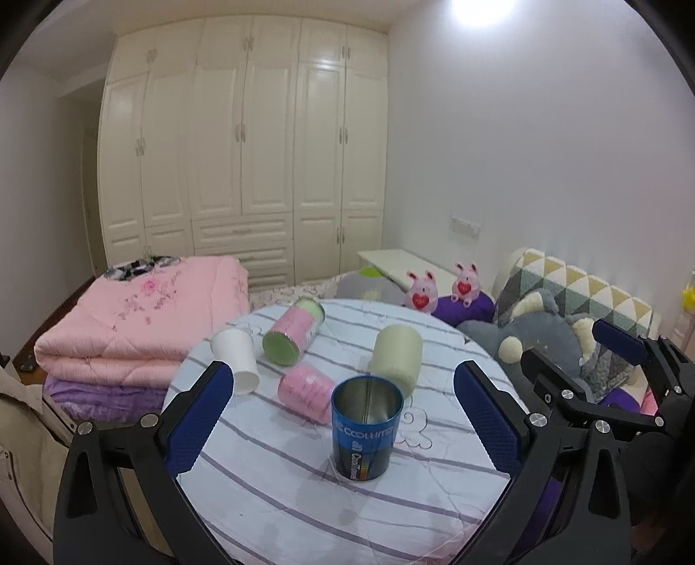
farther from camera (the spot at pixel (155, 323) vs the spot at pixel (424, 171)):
spot at pixel (424, 171)
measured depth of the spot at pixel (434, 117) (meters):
1.4
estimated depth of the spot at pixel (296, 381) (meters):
0.3
